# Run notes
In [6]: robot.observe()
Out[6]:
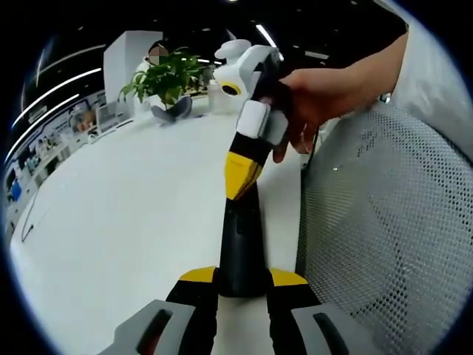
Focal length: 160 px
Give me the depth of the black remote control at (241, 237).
roughly 133 mm
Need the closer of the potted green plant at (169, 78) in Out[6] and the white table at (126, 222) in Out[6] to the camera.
the white table
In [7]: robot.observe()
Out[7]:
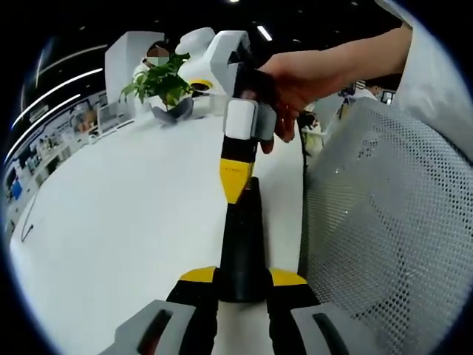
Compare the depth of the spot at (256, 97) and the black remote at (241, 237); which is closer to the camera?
the spot at (256, 97)
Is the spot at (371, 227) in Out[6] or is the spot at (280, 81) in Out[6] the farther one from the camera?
the spot at (280, 81) in Out[6]
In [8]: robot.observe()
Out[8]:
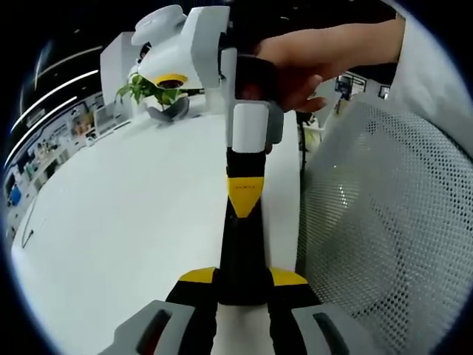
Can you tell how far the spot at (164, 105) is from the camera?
roughly 522 mm
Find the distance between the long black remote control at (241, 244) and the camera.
roughly 132 mm
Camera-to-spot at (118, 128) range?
roughly 633 mm
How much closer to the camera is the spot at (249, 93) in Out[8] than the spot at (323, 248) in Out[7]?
56 mm
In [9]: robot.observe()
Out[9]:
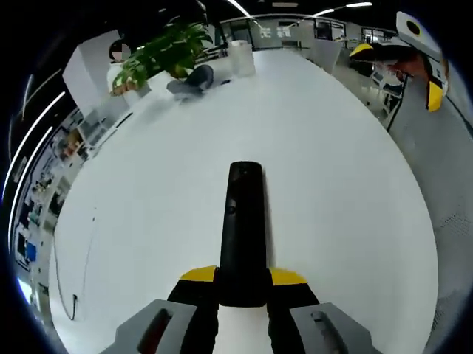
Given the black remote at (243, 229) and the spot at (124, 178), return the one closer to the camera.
the black remote at (243, 229)
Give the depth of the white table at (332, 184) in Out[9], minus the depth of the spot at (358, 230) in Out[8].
59 mm
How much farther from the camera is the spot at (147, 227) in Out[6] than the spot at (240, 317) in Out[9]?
52 mm
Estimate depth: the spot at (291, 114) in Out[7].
roughly 161 mm
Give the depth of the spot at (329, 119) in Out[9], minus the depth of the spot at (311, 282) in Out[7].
111 mm
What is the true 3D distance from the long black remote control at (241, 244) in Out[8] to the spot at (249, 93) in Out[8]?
roughly 116 mm
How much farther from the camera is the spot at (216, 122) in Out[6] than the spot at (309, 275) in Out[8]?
343 mm
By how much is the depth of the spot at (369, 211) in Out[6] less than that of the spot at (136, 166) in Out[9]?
168 mm
